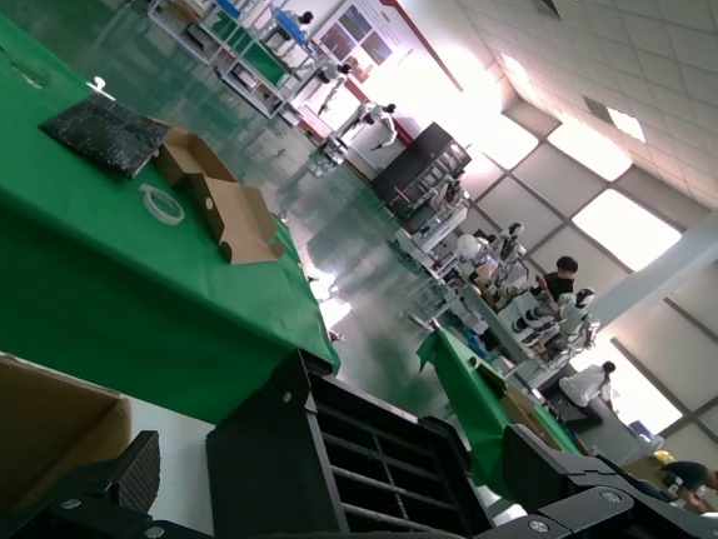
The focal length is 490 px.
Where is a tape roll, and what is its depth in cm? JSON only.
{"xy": [160, 204], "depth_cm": 96.2}
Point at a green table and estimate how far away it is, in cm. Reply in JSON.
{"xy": [41, 253], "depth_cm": 71.7}
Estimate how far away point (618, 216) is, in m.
7.591
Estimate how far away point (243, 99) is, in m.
7.122
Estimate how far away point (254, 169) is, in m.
5.136
